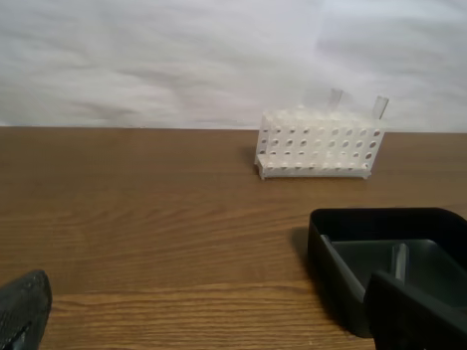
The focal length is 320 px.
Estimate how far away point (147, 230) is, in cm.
37.4
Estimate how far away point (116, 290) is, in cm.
29.8
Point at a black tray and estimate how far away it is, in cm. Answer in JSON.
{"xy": [452, 263], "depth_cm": 35.7}
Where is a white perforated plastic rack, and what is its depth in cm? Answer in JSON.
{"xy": [317, 144], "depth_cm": 47.8}
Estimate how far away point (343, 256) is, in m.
0.36
